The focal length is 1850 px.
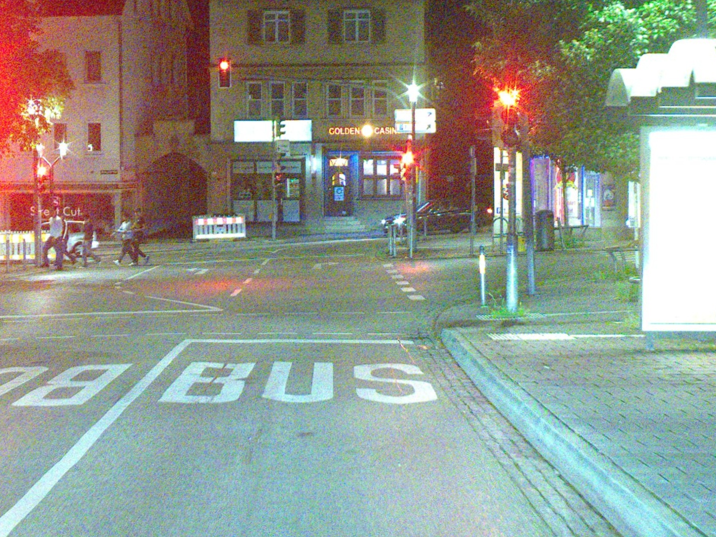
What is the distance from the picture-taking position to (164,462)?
11358 millimetres

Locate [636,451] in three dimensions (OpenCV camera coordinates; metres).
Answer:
(1.61, 1.05, 10.72)

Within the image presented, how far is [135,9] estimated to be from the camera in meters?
78.9

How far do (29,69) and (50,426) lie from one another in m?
42.2

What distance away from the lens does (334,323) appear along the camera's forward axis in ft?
81.7

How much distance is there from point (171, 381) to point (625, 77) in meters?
7.02

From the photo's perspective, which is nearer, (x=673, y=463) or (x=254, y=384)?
(x=673, y=463)

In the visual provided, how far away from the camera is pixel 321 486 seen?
1031 centimetres

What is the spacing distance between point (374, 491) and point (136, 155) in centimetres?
7026

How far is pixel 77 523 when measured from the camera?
356 inches

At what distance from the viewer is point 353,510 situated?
31.1ft

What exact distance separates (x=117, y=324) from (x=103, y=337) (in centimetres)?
239

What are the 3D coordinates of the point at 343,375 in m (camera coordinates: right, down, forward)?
(-0.13, 1.00, 17.38)

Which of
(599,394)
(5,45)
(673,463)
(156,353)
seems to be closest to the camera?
(673,463)

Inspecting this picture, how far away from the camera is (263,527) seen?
29.3ft

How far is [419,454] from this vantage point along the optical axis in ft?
39.0

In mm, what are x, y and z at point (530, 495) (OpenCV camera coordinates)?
(948, 1241, 10229)

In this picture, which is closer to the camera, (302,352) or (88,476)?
(88,476)

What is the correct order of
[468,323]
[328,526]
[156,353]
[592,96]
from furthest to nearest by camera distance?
[468,323], [592,96], [156,353], [328,526]

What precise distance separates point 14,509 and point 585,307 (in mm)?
17797

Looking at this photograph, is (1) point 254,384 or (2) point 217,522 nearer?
(2) point 217,522

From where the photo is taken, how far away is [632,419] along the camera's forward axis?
1243cm

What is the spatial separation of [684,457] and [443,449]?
209 cm
